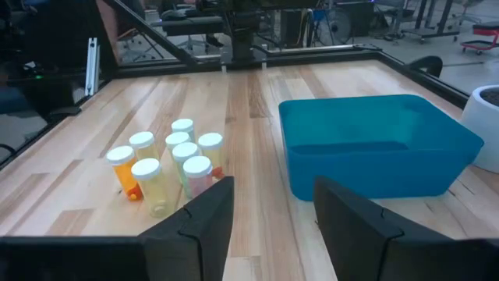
If a detector's box slid from the white cap @ 198,168 onto the carried pill bottle @ 120,156 by mistake, did it slide left or right?
A. left
B. right
-> A
From the camera's view, which of the two is not the leftmost: the white cap @ 198,168 or the carried pill bottle @ 120,156?
A. the white cap
B. the carried pill bottle
-> A
In a list sorted by increasing x-coordinate, would an object exactly at the image centre come after or before the teal basket @ 382,143?
A. before
B. after
-> A
